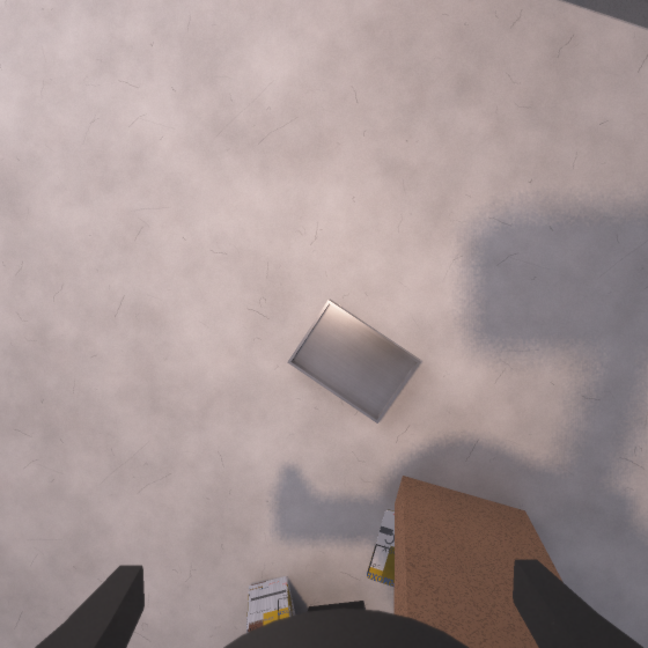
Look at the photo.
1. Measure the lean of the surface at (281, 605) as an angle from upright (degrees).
0
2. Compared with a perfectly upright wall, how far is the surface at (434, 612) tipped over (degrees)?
0
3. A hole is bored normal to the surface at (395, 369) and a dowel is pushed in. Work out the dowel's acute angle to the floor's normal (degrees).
0
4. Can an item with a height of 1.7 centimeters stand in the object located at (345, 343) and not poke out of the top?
no
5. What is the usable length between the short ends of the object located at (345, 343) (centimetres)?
7.0
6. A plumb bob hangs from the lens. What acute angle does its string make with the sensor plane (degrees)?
80
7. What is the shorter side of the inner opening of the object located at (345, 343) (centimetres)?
4.8
